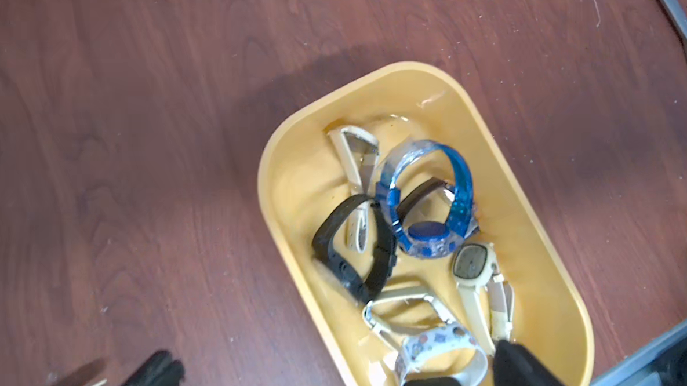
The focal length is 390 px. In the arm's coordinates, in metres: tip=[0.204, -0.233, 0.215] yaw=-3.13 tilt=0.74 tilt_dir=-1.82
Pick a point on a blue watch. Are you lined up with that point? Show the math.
Blue watch: pixel (428, 202)
Spot straight below the gripper: (281, 277)
Gap right in the picture ≈ 0.114 m
Gap up in the picture ≈ 0.051 m
Picture right, in the arm's axes = (cos(yaw), sin(yaw)) = (cos(-3.13), sin(-3.13)) = (-1.000, -0.012)
Picture up, in the arm's axes = (-sin(yaw), cos(yaw)) = (0.012, -1.000)
Move = gap right × picture right + gap up × picture up = 0.114 × (-1.000, -0.012) + 0.051 × (0.012, -1.000) = (-0.113, -0.052) m
Goal = tip + move = (0.204, -0.233) + (-0.113, -0.052) = (0.091, -0.285) m
Distance to move = √((-0.113)² + (-0.052)²) = 0.124 m
Lined up (within 0.02 m)? 0.124 ≥ 0.02, so no
